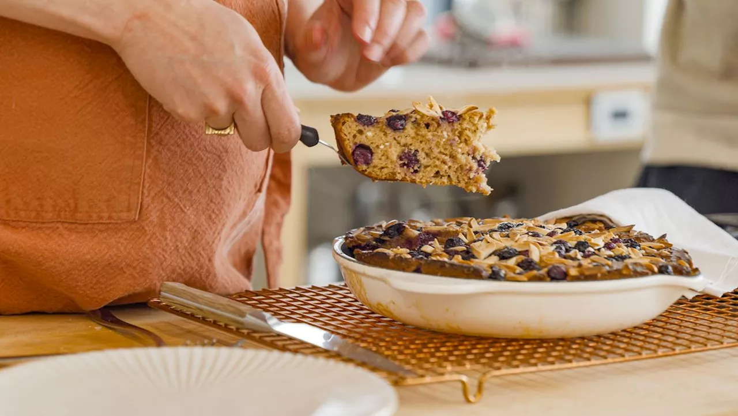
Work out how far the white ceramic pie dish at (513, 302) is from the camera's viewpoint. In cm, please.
99.6
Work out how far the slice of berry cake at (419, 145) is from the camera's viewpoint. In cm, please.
115.9
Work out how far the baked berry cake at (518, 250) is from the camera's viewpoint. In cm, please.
103.9
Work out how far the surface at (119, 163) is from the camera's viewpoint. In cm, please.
114.0
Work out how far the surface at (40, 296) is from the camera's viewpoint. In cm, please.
117.1
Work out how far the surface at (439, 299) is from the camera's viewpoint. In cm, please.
100.7
